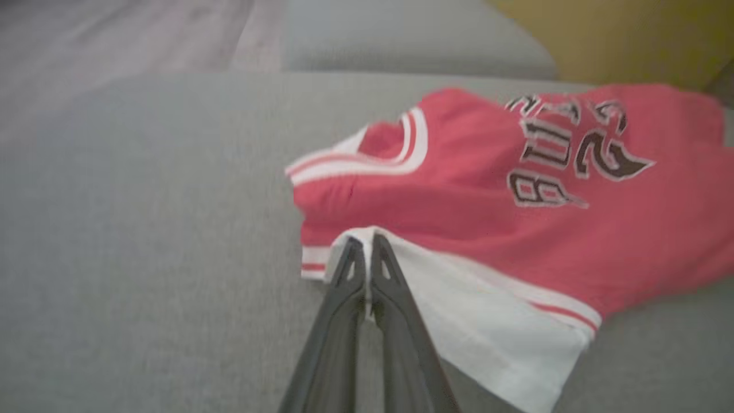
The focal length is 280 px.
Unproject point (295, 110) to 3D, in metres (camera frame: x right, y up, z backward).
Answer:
(-0.069, 0.103, -0.265)

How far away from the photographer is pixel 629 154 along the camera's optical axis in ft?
0.757

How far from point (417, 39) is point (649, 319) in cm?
52.8

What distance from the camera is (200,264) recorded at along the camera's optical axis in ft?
0.520

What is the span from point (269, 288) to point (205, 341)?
0.039 m

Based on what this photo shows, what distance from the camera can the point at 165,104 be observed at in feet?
0.856

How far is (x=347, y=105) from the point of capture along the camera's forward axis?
278 millimetres

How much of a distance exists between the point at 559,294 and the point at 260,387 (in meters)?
0.158

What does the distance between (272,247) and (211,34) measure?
5.070 feet

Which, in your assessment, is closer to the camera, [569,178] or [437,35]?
[569,178]

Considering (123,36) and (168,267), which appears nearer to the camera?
(168,267)

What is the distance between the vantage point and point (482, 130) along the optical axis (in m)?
0.174

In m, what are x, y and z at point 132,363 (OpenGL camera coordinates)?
(-0.111, -0.068, -0.127)

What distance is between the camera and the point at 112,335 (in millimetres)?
133

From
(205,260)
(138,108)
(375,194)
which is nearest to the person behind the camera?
(375,194)

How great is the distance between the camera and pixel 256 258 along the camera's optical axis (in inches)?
6.41

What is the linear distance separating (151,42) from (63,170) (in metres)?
1.382

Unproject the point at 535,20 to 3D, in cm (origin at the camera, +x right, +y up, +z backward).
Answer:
(42.1, 50.1, -68.2)

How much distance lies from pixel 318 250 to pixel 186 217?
9.5 cm

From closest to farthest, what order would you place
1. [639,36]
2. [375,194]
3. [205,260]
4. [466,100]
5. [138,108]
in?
[375,194], [205,260], [466,100], [138,108], [639,36]

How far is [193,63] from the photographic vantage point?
42.11 inches

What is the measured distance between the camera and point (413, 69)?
0.512m

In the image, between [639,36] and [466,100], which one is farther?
[639,36]
